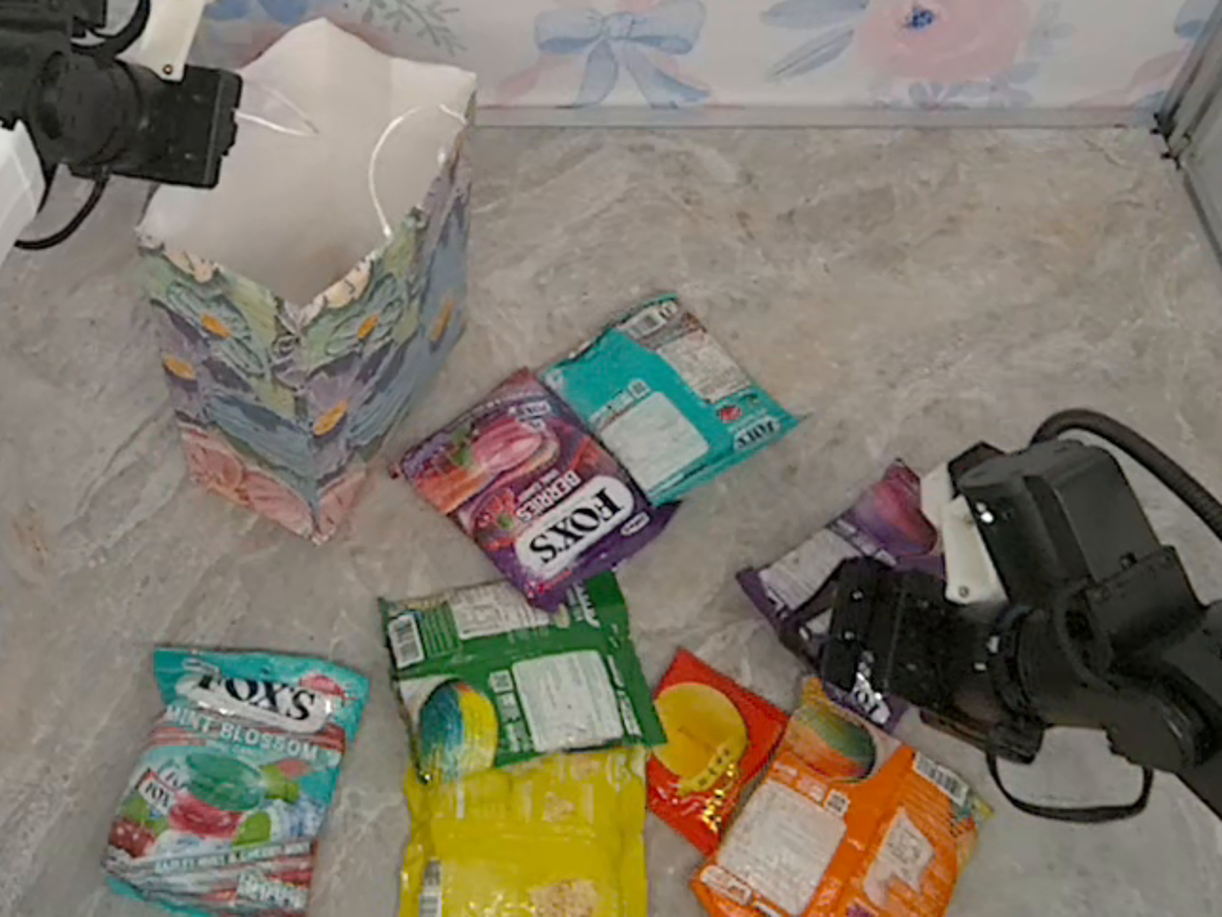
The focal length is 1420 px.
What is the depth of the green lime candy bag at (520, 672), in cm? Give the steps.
Physical size: about 16.3 cm
Endpoints: (396, 689), (644, 656)
Size in pixels = sqrt((644 - 396)^2 + (689 - 656)^2) = 250 px
Depth = focal length * physical size / size in pixels = 1420 * 16.3 / 250 = 92.6 cm
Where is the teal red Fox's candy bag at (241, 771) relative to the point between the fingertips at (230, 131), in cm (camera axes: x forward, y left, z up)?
-3.4, -1.1, -38.4
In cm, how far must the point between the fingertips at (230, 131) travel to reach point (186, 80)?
10.5
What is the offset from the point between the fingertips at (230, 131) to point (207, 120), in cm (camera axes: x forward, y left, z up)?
-10.9, -0.3, -0.4
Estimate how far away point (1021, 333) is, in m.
1.094
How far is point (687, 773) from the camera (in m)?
0.864
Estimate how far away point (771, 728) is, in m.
0.883
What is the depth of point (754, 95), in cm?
126.2
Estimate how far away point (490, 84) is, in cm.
125.3
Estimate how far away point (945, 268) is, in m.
1.134
